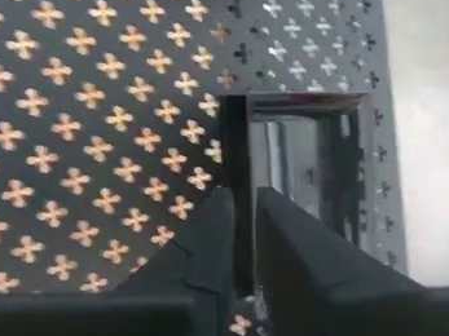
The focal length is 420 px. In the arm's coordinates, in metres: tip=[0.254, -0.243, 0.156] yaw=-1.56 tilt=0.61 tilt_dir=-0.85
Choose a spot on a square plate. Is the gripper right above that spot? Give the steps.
Square plate: pixel (308, 171)
Where the gripper would land: (190, 190)
Gap right in the picture ≈ 0.049 m
Gap up in the picture ≈ 0.004 m
Picture right, in the arm's axes = (cos(yaw), sin(yaw)) = (cos(-1.56), sin(-1.56)) = (0.011, -1.000)
Picture up, in the arm's axes = (-sin(yaw), cos(yaw)) = (1.000, 0.011)
Move = gap right * picture right + gap up * picture up = 0.049 * (0.011, -1.000) + 0.004 * (1.000, 0.011) = (0.005, -0.049) m
Target = tip + move = (0.254, -0.243) + (0.005, -0.049) = (0.259, -0.292) m
Length of the move = sqrt(0.005^2 + (-0.049)^2) = 0.049 m
Lined up (within 0.02 m)? 0.049 >= 0.02, so no
